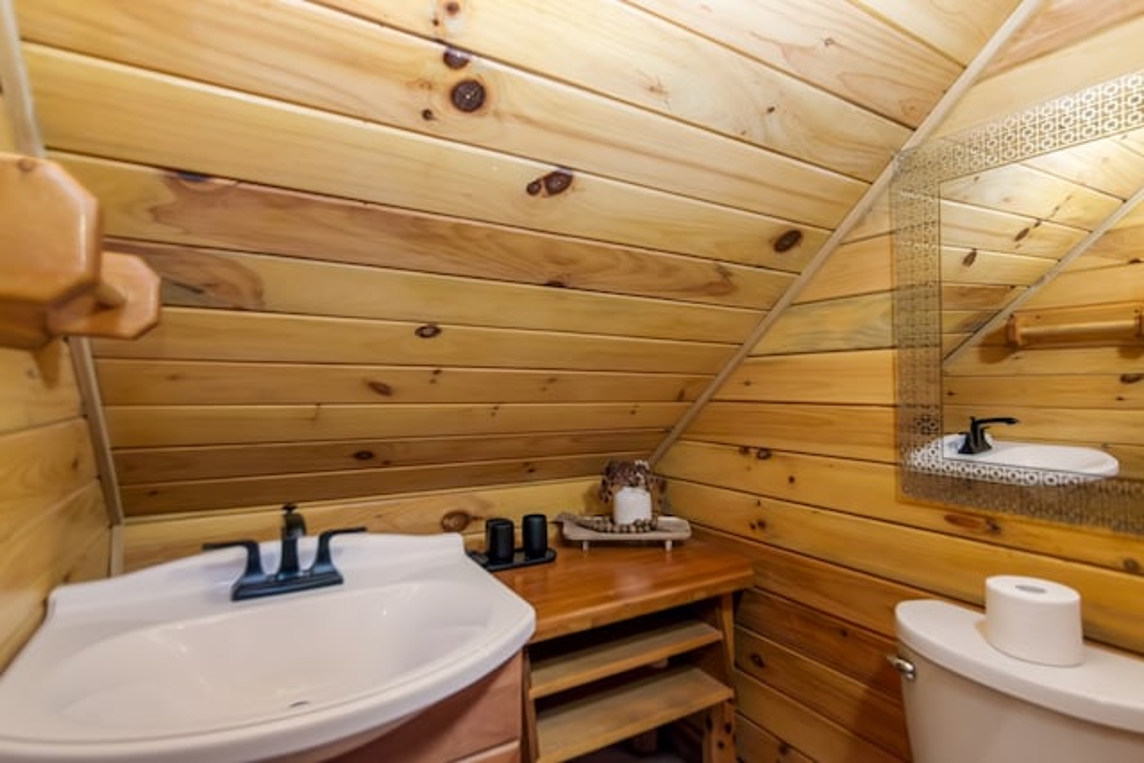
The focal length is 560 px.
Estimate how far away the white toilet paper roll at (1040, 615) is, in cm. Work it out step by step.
Endpoints: (983, 621), (1082, 621)
Actual size ≈ 14.7 cm
Size in pixels = 1082 - 983 = 99 px
Distance from the camera = focal length * actual size / size in pixels = 560 * 14.7 / 99 = 83.2 cm
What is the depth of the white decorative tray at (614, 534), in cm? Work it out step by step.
Endpoints: (559, 531), (692, 534)
Actual size ≈ 37.2 cm
Size in pixels = sqrt((692 - 559)^2 + (534 - 531)^2) = 133 px
Distance from the camera = focal length * actual size / size in pixels = 560 * 37.2 / 133 = 156.6 cm
